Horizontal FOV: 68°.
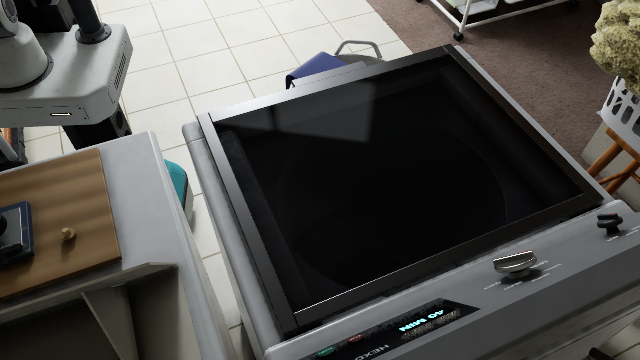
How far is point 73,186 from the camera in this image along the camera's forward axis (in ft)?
2.802

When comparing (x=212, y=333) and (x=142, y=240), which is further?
(x=142, y=240)

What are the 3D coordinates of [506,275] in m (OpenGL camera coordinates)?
(0.280, -0.143, -0.717)

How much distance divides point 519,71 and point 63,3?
2.201 m

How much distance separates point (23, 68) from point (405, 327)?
101.0 centimetres

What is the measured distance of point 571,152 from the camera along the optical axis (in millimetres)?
2211

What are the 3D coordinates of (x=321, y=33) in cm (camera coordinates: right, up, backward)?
(0.9, 85.3, -277.7)

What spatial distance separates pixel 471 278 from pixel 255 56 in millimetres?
2143

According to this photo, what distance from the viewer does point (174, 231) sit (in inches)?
32.04

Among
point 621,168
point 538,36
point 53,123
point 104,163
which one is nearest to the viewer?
point 104,163

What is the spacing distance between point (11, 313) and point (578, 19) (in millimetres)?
3225

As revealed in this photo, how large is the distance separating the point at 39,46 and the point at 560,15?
2.849m

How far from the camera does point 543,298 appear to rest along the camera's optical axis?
59.9cm

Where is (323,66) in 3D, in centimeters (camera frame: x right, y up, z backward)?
(1.2, 38.5, -161.9)

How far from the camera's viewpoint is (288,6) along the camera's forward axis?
2947 mm

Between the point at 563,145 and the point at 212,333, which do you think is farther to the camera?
the point at 563,145

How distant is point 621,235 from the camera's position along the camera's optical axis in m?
0.715

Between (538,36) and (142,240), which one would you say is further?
(538,36)

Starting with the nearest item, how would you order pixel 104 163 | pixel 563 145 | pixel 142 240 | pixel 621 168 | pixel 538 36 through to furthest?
1. pixel 142 240
2. pixel 104 163
3. pixel 621 168
4. pixel 563 145
5. pixel 538 36

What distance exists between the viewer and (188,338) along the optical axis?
697mm

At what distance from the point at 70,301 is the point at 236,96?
71.43 inches

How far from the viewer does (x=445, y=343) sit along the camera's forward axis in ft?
1.847

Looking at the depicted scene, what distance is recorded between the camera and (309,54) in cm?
265.5
